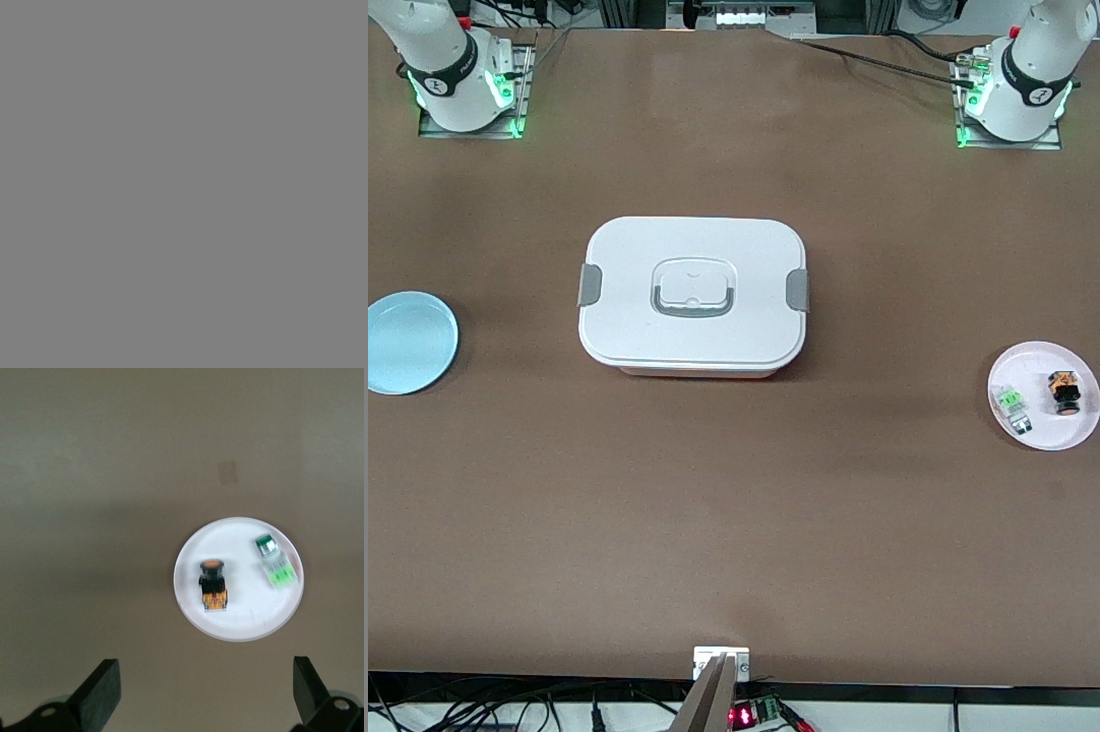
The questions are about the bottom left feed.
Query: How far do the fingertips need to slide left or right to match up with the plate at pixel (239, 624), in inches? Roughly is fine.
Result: right by 1in
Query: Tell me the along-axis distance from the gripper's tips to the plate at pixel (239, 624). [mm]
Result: around 276mm
